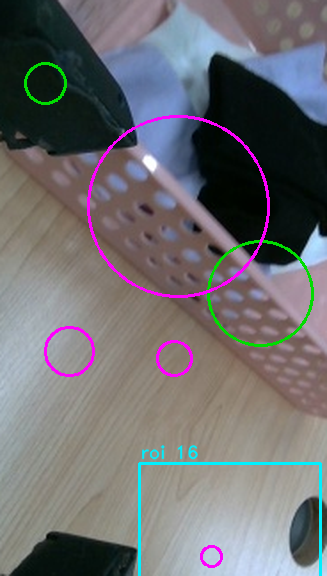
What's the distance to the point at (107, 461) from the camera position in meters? approx. 0.198 m
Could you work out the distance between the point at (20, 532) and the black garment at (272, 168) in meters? approx. 0.218 m
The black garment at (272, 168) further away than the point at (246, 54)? nope
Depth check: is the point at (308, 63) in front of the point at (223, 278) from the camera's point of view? nope
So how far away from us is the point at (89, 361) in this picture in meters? approx. 0.197 m
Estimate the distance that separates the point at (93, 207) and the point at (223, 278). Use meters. approx. 0.069 m
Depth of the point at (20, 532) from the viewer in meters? approx. 0.170 m
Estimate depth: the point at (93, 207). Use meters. approx. 0.182 m
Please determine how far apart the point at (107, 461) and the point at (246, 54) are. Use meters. approx. 0.276 m
